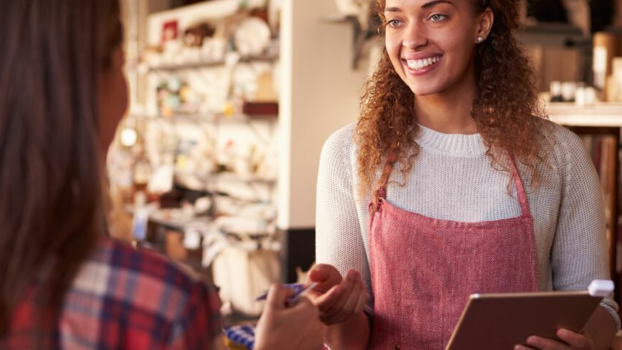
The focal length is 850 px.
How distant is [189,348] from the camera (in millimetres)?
975

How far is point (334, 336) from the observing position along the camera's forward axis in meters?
1.85

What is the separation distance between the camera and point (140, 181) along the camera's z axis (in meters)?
8.15

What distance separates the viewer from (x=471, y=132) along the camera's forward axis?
1.95 metres

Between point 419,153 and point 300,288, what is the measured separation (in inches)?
23.1

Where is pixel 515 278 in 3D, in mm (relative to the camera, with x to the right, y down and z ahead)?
(439, 223, 1831)

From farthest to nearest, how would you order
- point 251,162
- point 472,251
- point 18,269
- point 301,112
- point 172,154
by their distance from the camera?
point 172,154
point 251,162
point 301,112
point 472,251
point 18,269

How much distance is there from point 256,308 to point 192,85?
3.27m

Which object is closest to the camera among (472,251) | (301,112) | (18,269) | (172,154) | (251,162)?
(18,269)

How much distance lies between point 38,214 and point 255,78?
5.66 meters

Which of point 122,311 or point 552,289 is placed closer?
point 122,311

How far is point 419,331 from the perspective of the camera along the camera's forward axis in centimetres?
184

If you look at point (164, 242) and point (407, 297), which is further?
point (164, 242)

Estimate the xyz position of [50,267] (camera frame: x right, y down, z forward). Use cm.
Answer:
(-29, 10, 94)

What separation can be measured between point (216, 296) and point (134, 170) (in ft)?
23.8

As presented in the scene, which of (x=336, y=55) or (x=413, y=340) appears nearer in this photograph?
(x=413, y=340)

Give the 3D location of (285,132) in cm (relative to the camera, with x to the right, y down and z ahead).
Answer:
(-16, -27, 539)

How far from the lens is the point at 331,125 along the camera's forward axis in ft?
18.0

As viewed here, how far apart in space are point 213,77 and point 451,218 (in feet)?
19.6

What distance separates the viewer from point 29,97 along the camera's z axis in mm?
938

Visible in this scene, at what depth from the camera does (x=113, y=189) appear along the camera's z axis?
7.79 m

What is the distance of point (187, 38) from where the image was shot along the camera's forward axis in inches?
287

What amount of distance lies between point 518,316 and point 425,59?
0.63 meters
